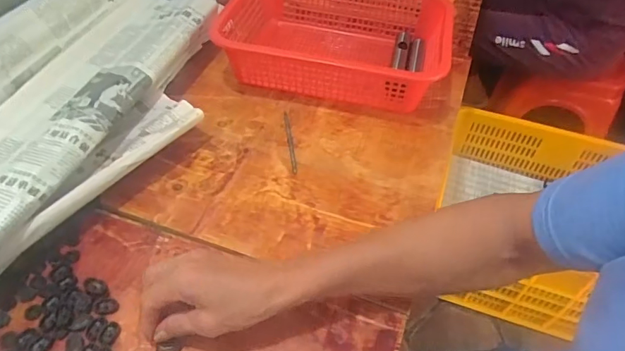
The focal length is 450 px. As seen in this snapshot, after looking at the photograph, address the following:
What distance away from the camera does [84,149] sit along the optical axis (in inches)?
19.75

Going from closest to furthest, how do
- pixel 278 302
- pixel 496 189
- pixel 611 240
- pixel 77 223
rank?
pixel 611 240
pixel 278 302
pixel 77 223
pixel 496 189

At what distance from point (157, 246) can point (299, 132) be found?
0.793 ft

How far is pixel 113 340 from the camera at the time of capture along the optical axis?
0.431 metres

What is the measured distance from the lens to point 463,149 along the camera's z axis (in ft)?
4.023

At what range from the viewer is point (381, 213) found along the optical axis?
0.546m

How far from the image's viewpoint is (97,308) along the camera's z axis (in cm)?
44.6

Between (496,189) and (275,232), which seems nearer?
(275,232)

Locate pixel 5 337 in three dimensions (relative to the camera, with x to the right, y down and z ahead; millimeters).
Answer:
(-281, 148, 425)

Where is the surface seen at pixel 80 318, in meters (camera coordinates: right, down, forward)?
(-0.220, 0.135, 0.438)

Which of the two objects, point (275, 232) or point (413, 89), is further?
point (413, 89)

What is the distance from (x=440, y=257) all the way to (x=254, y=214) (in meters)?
0.227

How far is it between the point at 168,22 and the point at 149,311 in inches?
16.18

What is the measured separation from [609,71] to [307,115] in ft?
2.573

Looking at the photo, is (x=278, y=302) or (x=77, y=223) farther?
(x=77, y=223)

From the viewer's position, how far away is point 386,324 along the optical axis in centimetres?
45.5

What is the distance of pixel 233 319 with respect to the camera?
0.390 metres

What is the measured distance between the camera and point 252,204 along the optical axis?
1.807 feet

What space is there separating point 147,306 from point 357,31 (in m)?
0.565

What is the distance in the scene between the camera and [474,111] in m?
1.141

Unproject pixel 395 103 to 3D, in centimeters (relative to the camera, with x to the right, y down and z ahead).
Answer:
(12.0, -10.4, 64.7)

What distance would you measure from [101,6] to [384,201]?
0.483m

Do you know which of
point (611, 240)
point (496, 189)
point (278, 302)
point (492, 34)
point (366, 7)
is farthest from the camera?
point (496, 189)
